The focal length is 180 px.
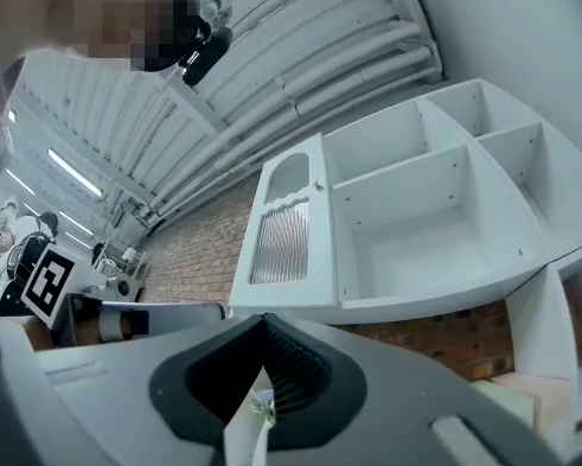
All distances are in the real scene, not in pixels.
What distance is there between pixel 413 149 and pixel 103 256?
3.346 metres

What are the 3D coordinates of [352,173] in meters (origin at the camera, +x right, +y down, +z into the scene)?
(0.295, -0.278, 0.817)

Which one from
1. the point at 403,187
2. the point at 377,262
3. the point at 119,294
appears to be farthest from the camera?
the point at 377,262

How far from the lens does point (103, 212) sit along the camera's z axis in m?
2.808

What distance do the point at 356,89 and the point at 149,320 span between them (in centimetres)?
147.8

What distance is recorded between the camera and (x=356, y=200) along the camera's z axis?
0.535 m

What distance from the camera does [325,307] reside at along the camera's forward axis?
0.338m

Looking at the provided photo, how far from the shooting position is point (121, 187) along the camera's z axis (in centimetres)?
204.3

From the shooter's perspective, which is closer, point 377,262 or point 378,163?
point 377,262

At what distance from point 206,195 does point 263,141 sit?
0.987 meters

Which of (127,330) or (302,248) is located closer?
(127,330)

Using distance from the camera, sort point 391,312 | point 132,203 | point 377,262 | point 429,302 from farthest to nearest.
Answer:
point 132,203 → point 377,262 → point 391,312 → point 429,302

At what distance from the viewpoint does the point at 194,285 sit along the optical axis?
1.175 m

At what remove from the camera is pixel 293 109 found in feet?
3.673

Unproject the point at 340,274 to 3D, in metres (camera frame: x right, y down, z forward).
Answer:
(0.110, 0.091, 0.387)

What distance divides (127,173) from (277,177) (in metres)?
2.924

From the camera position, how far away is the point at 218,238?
1334 millimetres

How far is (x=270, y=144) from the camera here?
1381 mm

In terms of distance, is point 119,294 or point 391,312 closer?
point 119,294

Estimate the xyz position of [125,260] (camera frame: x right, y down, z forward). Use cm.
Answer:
(-224.1, 38.6, 182.6)

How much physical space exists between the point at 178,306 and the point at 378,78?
58.97 inches

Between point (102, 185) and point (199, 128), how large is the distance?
7.630 ft

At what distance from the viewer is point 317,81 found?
97.6 centimetres
